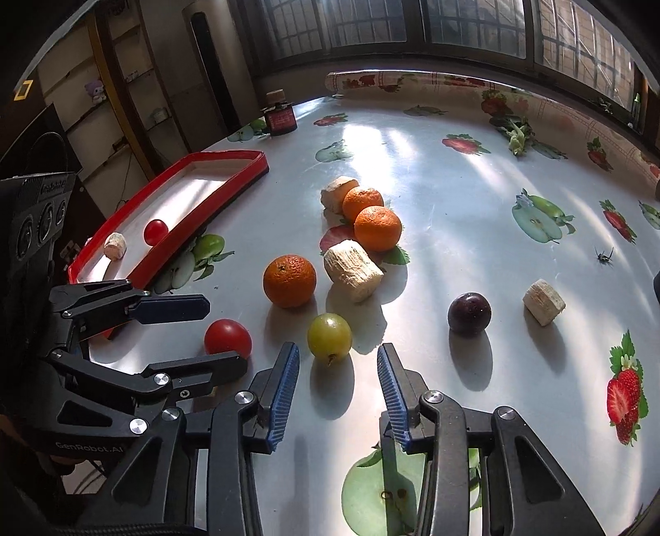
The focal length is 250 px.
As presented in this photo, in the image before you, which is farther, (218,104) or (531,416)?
(218,104)

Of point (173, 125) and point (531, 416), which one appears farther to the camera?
point (173, 125)

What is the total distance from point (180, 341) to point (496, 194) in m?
0.330

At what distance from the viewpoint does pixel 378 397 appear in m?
0.129

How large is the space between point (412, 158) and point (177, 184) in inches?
14.87

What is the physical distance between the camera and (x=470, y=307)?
0.424 feet

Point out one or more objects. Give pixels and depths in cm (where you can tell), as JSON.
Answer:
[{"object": "cork", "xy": [275, 96], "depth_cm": 36.3}, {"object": "green grape", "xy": [329, 337], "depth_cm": 13.5}, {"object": "fly", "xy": [603, 257]}, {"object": "dark plum", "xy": [469, 312], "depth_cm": 12.9}, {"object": "red-rimmed tray", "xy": [231, 182], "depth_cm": 26.3}, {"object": "small tomato", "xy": [156, 232], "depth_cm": 23.2}]

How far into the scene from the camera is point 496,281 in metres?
0.159

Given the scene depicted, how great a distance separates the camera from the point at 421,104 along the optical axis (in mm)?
450

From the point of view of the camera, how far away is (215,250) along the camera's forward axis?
9.05 inches

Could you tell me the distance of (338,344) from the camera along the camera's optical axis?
0.135 meters

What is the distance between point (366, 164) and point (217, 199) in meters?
0.181

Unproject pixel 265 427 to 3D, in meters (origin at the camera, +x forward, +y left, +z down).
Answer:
(0.070, 0.023, 0.046)

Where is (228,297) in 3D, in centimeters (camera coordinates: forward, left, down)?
(19.1, 8.6, 1.0)

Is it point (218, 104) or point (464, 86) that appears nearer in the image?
point (464, 86)

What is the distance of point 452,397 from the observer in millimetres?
121

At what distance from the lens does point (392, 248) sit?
7.18 inches

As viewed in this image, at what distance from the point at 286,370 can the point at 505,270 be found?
0.557 ft
